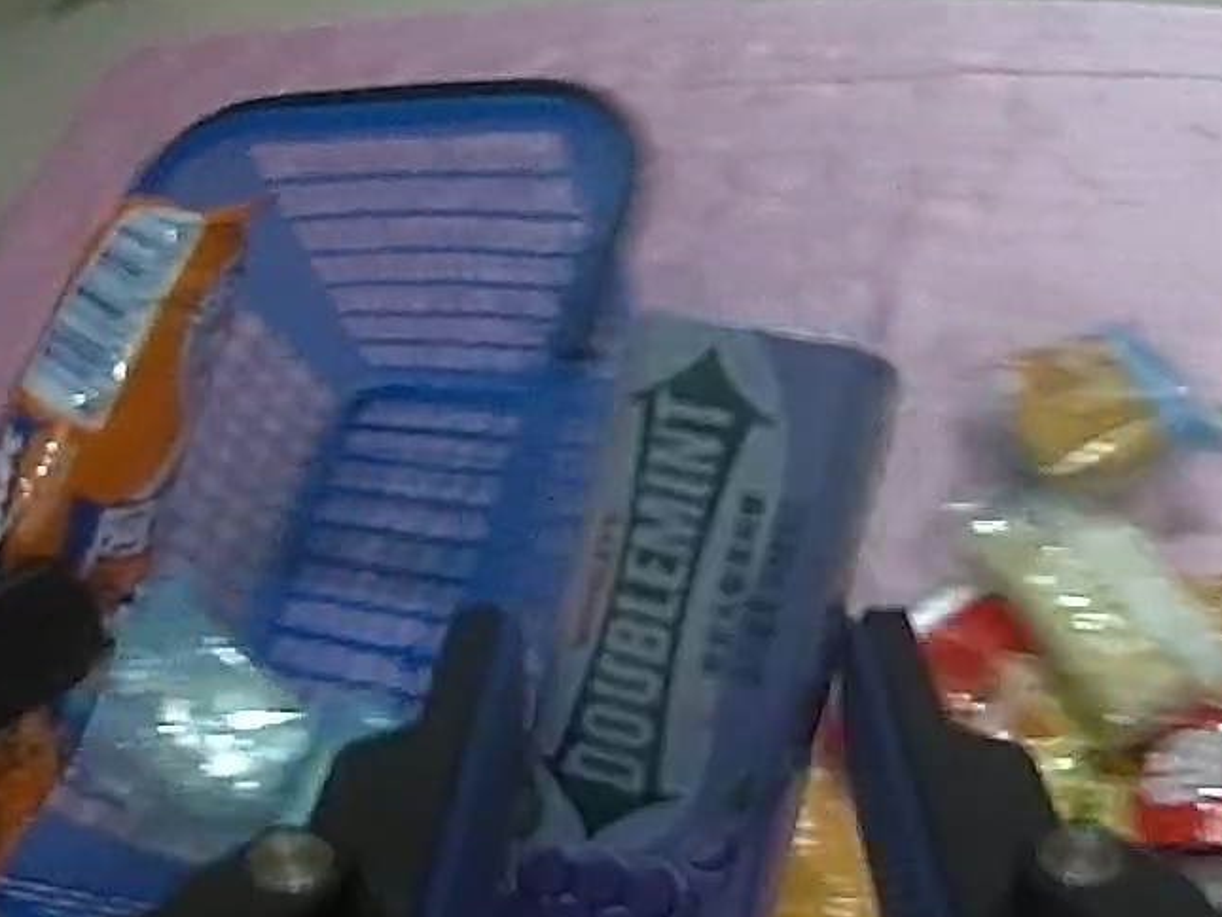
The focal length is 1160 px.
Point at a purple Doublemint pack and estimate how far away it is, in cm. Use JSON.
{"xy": [690, 656], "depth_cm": 11.5}
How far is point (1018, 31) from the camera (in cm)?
47.7
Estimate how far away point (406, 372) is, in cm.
43.4
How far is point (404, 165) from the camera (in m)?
0.35
